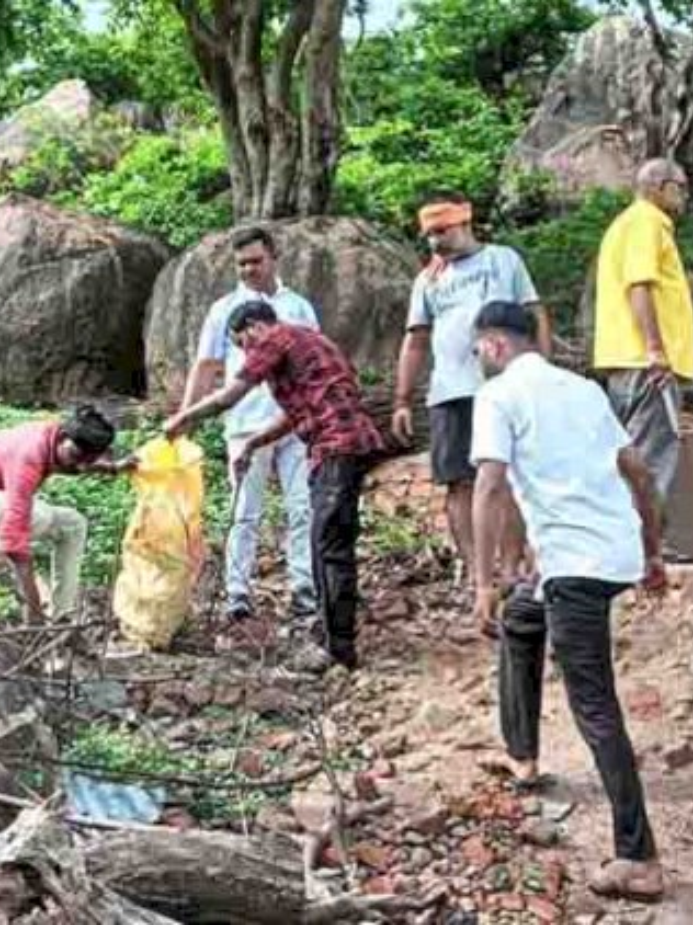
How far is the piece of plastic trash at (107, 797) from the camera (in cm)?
466.0
